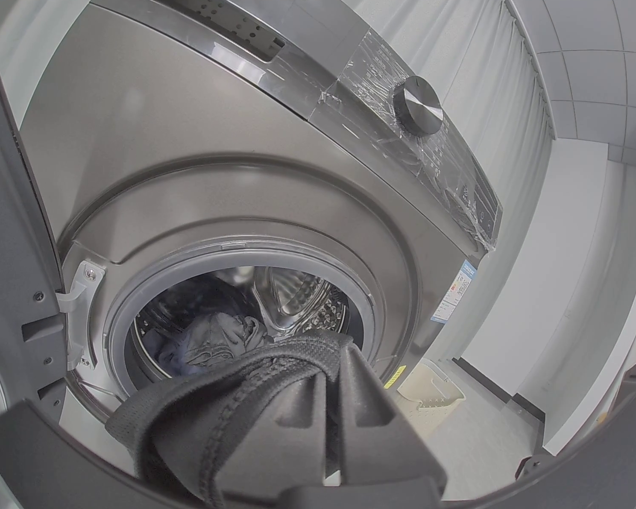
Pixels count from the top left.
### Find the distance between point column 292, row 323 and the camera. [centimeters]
About 61.8 centimeters

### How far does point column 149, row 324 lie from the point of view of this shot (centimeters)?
About 41.0 centimeters

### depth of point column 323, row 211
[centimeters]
About 19.6 centimeters

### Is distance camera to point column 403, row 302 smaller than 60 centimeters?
Yes

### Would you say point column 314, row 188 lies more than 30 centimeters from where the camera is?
No

